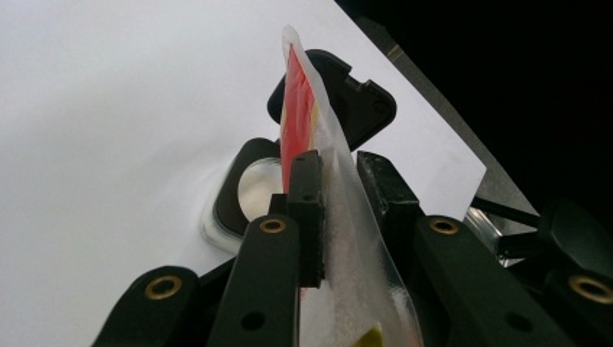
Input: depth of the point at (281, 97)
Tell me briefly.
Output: Estimated at 212 mm.
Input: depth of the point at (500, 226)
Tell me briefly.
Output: Estimated at 1434 mm.
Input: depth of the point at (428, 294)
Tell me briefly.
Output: Estimated at 71 mm.
